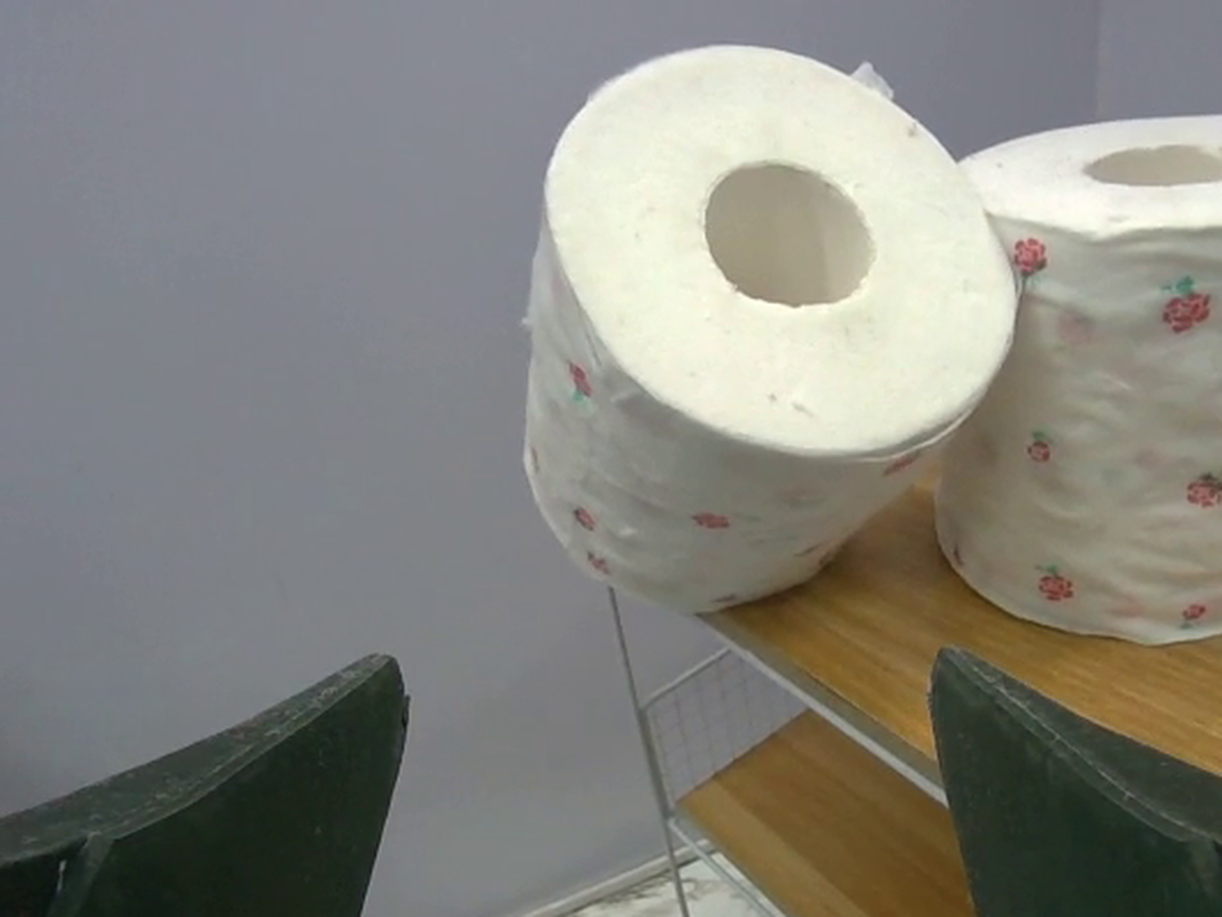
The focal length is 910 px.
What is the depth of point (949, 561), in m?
0.286
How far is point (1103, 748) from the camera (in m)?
0.101
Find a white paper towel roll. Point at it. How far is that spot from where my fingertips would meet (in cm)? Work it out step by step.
Where the fingertips would meet: pixel (663, 676), depth ~ 14.9 cm
White paper towel roll: pixel (1149, 465), depth ~ 22.1 cm
Ahead = object depth - fingertip depth = 22.1 - 14.9 = 7.2 cm
Right of the fingertips ~ 11.7 cm
Down from the fingertips ~ -4.2 cm
Straight-line distance = sqrt(ahead**2 + right**2 + down**2) = sqrt(7.2**2 + 11.7**2 + (-4.2)**2) = 14.4 cm
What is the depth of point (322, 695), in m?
0.122
